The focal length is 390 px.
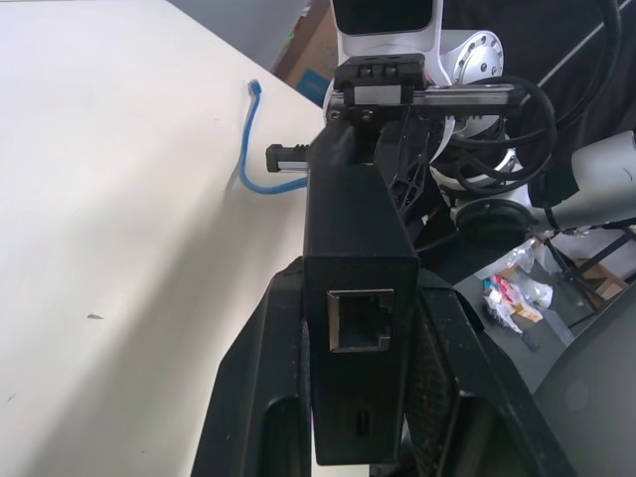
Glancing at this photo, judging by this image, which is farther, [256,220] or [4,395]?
[256,220]

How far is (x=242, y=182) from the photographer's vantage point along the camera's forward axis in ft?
1.139

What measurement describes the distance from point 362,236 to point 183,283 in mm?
190

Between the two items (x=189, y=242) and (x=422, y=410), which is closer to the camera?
(x=422, y=410)

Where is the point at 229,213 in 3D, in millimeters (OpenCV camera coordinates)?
(-71, -22, 310)

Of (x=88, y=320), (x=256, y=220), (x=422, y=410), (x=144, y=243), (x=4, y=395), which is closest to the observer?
(x=422, y=410)

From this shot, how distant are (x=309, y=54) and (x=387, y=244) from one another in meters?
1.044

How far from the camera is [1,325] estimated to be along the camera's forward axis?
6.56 inches

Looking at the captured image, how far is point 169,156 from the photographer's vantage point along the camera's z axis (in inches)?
12.26

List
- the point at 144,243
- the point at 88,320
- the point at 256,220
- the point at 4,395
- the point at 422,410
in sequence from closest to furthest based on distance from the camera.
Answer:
the point at 422,410, the point at 4,395, the point at 88,320, the point at 144,243, the point at 256,220

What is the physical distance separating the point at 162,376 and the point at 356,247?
0.541 ft

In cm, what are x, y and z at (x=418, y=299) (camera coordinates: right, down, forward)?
(1.9, 1.1, 7.3)

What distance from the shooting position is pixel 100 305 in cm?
19.9

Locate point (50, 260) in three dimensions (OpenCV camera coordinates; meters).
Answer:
(-0.138, 0.010, 0.198)

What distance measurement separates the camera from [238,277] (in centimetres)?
27.1

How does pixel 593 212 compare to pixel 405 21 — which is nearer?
pixel 405 21

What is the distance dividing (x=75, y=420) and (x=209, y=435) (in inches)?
5.59

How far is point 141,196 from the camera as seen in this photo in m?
0.266

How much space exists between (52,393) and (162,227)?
0.398 ft

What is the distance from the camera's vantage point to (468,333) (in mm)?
66

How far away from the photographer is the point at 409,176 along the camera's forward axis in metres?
0.160

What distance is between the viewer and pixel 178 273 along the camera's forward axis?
0.242m
